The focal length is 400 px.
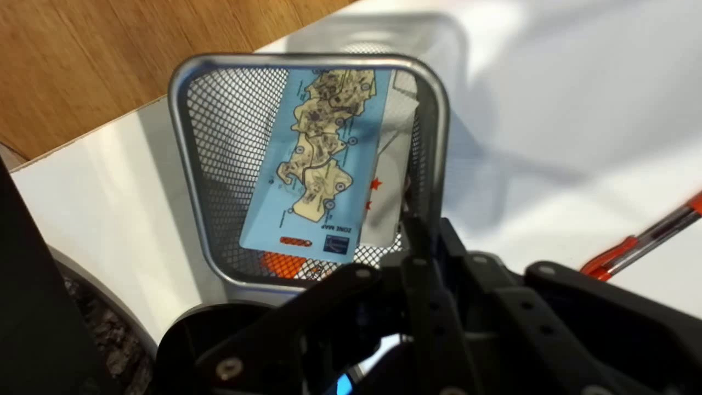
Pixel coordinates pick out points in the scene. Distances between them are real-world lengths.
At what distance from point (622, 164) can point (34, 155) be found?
4.911ft

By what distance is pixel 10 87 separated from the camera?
1.136 m

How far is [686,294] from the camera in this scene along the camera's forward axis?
26.3 cm

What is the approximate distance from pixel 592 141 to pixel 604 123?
12 mm

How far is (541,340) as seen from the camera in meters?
0.085

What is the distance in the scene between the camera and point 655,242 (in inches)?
9.80

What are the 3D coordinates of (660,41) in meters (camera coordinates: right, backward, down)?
(0.157, -0.206, -0.081)

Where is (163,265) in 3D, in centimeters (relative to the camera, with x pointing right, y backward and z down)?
(-15.4, -32.6, 5.3)

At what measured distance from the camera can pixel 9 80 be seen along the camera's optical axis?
112.8cm

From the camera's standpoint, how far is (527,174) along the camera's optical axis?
0.245m

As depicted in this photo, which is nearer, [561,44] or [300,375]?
[300,375]

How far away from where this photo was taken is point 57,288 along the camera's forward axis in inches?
7.78

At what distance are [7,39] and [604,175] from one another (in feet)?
4.671

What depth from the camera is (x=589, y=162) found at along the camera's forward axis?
0.775ft

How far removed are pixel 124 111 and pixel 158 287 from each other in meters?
0.968

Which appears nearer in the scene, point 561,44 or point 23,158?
point 561,44

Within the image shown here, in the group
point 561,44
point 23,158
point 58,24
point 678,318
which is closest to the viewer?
point 678,318

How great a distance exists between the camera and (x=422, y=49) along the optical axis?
0.731 feet

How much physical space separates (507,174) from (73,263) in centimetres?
35.2

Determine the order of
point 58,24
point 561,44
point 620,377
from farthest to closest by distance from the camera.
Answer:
point 58,24, point 561,44, point 620,377

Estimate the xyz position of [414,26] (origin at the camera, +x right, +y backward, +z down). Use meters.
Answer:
(0.033, -0.218, -0.094)

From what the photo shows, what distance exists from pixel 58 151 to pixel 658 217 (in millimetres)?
407
